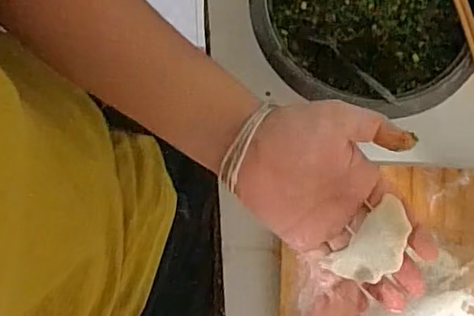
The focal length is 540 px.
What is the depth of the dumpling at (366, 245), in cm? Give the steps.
Edge pixels: (401, 202), (332, 274)
Physical size ≈ 6.2 cm
Apparent size = sqrt((401 - 332)^2 + (274 - 202)^2) = 100 px
Depth = focal length * physical size / apparent size = 540 * 6.2 / 100 = 33.5 cm
